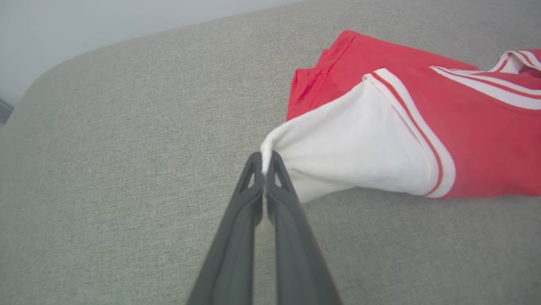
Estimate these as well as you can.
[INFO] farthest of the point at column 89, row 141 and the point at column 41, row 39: the point at column 41, row 39
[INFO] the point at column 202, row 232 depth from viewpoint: 183 mm
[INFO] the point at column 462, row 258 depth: 160 mm
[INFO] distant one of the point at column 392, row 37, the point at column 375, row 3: the point at column 375, row 3
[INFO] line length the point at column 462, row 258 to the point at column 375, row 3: 349 mm
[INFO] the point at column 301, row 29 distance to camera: 301 mm
